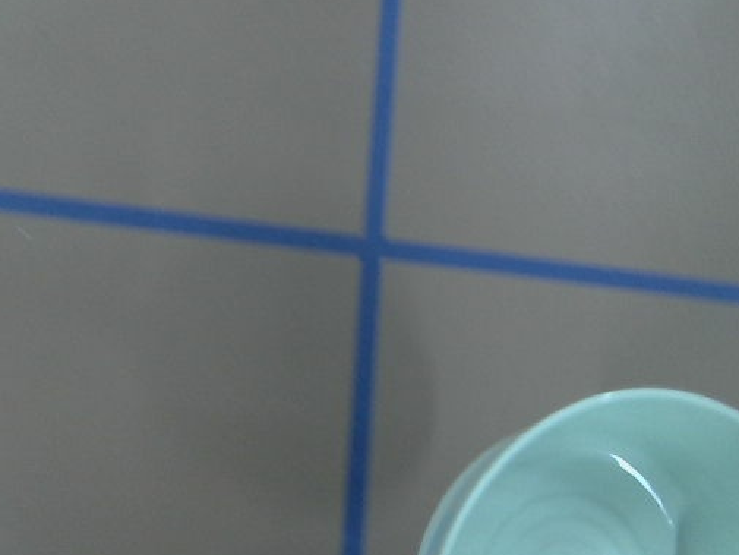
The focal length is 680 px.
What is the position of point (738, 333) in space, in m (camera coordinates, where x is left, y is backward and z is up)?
(-0.190, -0.348, -0.029)

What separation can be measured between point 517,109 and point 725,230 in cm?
12.7

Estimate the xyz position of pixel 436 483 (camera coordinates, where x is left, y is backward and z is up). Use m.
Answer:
(-0.031, -0.314, -0.096)

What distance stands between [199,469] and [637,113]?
28.4cm

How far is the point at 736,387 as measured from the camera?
1.126 feet

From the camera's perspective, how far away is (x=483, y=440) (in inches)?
12.64

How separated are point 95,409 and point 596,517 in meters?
0.213

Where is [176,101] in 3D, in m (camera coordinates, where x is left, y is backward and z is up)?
(0.093, -0.331, 0.084)

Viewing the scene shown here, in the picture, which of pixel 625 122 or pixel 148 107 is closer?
pixel 148 107

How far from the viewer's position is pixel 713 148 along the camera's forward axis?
365 millimetres

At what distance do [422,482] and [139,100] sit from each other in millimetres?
225

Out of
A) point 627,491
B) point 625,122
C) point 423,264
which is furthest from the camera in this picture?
point 625,122

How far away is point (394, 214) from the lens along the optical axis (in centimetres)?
33.5

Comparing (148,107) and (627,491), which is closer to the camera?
(627,491)

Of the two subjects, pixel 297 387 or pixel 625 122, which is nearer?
pixel 297 387

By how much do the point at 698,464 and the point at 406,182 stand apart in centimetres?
18.6

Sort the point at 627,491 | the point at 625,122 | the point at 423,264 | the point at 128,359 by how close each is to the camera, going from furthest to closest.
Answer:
the point at 625,122 → the point at 423,264 → the point at 128,359 → the point at 627,491

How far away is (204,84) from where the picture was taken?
0.334 meters

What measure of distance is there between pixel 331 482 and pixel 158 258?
0.428 ft

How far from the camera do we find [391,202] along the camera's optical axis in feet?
1.103

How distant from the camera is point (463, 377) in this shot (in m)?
0.325

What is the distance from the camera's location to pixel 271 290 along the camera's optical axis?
1.053 ft

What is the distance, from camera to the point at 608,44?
1.206ft
